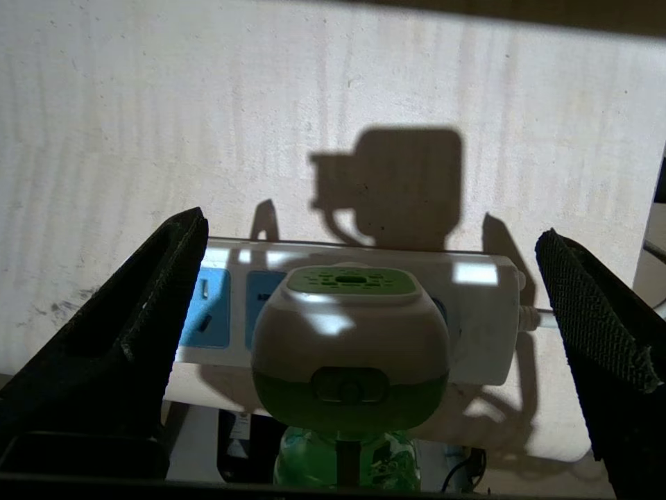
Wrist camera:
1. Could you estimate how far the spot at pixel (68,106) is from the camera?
23.6 cm
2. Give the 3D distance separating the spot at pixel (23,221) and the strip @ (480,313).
24.4 cm
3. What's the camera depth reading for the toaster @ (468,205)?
not in the image
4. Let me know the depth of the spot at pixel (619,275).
22.3 cm
